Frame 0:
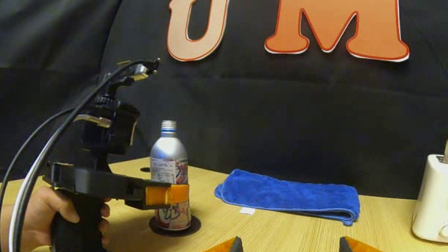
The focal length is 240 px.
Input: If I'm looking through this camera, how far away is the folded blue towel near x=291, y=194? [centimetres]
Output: It's roughly 50.4 cm from the lens.
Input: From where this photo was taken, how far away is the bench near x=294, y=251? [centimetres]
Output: Its depth is about 30.8 cm.
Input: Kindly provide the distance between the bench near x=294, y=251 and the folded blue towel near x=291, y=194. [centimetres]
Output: Around 20.7 cm.
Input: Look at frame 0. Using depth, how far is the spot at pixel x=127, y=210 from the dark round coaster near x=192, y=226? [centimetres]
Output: The distance is about 15.8 cm.
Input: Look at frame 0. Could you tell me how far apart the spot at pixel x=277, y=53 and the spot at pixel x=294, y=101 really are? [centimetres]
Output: They're about 15.7 cm apart.
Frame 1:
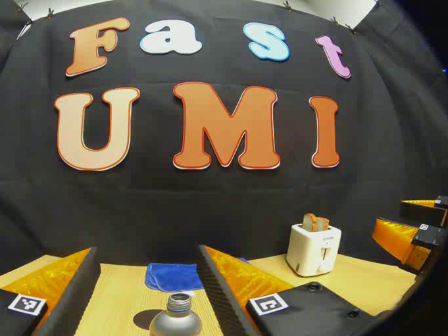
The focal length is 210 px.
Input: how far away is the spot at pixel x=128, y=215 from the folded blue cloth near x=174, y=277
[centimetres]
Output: It's about 27.1 cm.
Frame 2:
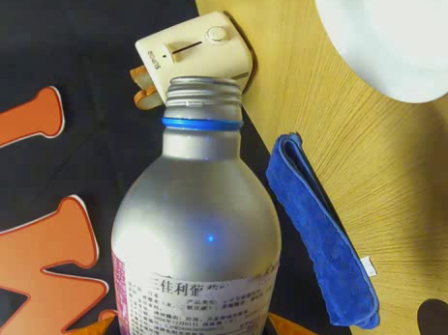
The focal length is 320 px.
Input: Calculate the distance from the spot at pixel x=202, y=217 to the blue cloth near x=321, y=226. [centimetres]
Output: 39.6 cm or so.
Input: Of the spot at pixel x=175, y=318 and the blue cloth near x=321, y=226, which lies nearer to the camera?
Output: Should be the spot at pixel x=175, y=318.
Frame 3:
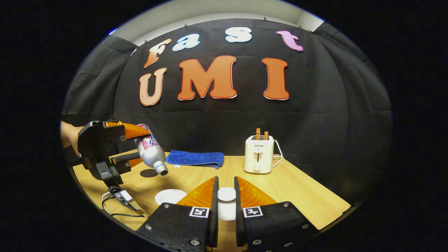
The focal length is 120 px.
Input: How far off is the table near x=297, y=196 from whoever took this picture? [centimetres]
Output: Close to 23.0 cm.
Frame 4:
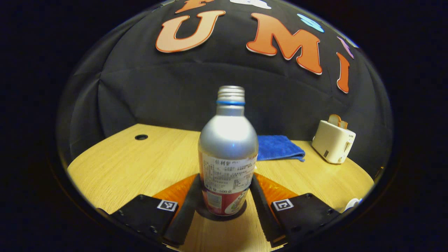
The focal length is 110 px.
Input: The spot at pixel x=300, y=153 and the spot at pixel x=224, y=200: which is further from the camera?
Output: That would be the spot at pixel x=300, y=153.
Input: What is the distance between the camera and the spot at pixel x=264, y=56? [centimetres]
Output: It's about 30.2 cm away.
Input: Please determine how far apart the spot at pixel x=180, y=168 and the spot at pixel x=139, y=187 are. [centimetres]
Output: Best guess: 11.6 cm.
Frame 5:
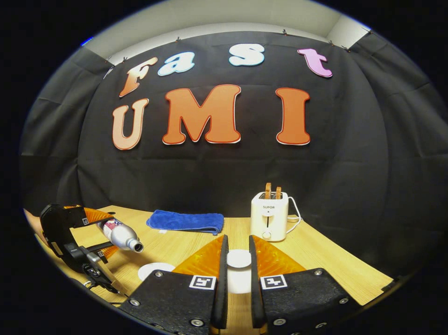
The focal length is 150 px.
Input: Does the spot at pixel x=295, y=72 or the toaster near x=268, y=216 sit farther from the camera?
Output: I'd go with the spot at pixel x=295, y=72.
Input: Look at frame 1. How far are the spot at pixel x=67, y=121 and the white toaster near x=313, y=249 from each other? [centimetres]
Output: I'd say 96.4 cm.
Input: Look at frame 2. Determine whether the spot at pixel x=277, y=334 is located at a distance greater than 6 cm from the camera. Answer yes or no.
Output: Yes
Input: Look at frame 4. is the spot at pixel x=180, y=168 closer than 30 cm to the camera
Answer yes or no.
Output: Yes
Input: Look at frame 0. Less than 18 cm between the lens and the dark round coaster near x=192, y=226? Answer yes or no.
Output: No
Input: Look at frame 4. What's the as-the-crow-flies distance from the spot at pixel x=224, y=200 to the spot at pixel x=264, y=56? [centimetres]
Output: Close to 45.2 cm.
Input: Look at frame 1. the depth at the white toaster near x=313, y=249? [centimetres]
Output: I'd estimate 60.3 cm.
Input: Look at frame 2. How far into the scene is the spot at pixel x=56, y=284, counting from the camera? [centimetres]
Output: Depth: 49.7 cm.
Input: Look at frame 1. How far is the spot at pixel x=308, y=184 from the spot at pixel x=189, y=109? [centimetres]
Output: About 55.8 cm apart.
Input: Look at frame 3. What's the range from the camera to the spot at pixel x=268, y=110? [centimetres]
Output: The camera is 59.3 cm from the spot at pixel x=268, y=110.
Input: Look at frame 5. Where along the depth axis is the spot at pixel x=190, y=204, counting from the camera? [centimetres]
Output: Around 69.5 cm.
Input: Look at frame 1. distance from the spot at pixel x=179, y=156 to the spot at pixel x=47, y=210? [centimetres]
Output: 51.7 cm
